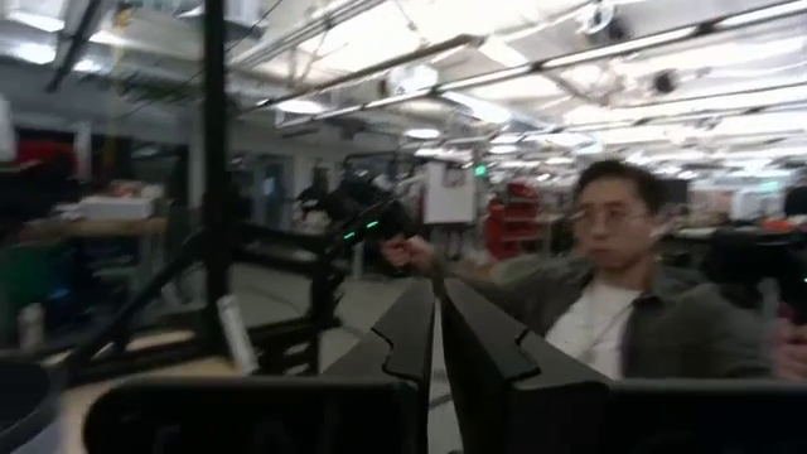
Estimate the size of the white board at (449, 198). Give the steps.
Actual span ~ 77.1 cm
Edge pixels: (449, 165), (449, 222)
Span in pixels = 222 - 165 = 57 px
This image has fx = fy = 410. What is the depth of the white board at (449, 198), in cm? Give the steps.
Depth = focal length * actual span / span in pixels = 410 * 77.1 / 57 = 554.6 cm
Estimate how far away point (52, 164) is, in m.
0.498
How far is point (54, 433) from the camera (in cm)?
25.7
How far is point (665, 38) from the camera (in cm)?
306.0
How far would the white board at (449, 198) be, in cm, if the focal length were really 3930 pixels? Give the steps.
Depth = focal length * actual span / span in pixels = 3930 * 77.1 / 57 = 5315.8 cm
